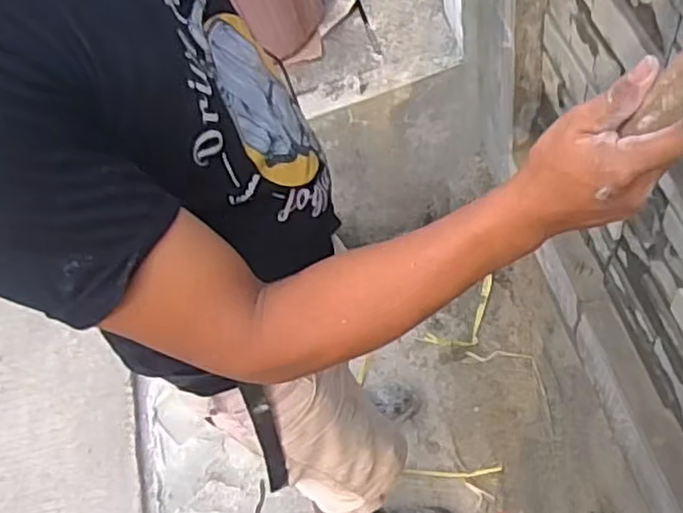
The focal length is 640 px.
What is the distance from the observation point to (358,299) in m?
0.470

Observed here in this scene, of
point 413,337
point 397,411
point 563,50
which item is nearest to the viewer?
point 563,50

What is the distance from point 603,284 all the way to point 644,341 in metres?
0.164

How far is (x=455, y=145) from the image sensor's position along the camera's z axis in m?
1.698

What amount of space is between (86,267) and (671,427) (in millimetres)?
984

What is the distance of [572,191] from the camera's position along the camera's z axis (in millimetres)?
419

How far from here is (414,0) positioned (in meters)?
1.658

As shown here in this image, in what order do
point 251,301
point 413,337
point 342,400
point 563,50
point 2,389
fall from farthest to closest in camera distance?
point 2,389 > point 413,337 > point 563,50 > point 342,400 > point 251,301

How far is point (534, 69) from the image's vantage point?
1.293 metres

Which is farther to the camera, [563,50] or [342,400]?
[563,50]

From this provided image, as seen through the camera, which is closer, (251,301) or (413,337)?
(251,301)

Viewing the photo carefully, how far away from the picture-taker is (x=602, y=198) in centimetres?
40.9

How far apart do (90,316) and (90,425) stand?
1259mm

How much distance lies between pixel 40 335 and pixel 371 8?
114.2 cm

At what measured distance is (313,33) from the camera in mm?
1667

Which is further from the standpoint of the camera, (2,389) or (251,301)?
(2,389)

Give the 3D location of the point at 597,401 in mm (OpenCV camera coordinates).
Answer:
(546, 307, 1271)

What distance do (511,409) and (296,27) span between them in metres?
0.992

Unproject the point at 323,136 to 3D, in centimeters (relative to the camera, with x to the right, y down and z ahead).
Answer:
(-2.8, -27.5, 160.2)

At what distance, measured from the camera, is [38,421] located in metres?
1.620

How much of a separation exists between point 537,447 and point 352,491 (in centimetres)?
57.2

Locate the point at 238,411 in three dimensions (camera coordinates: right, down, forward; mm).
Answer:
(-111, 176, 730)

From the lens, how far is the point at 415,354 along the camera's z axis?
1497 millimetres
